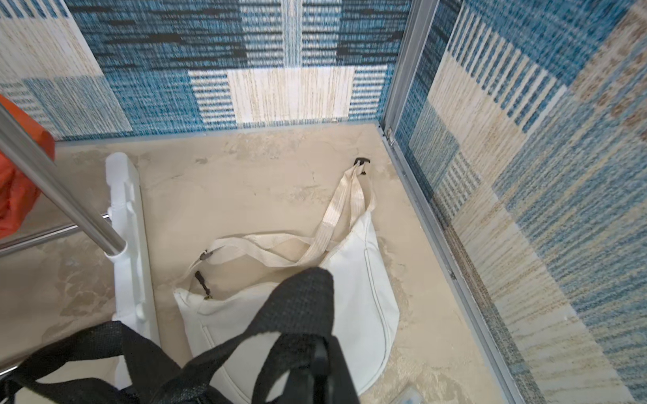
Estimate the camera's range to the surface at (106, 34).
Answer:
0.431 m.
How much further away from here is the surface at (173, 81) than the white bag near (366, 290)?
Answer:
0.134 m.
The surface at (106, 34) is how far from the white bag near (366, 290)?
Answer:
0.562 m.
Could you work out the distance between the surface at (275, 202) and the surface at (354, 43)?
Answer:
0.326 m.
distance from camera to the surface at (282, 371)?
Answer:
0.083 m.
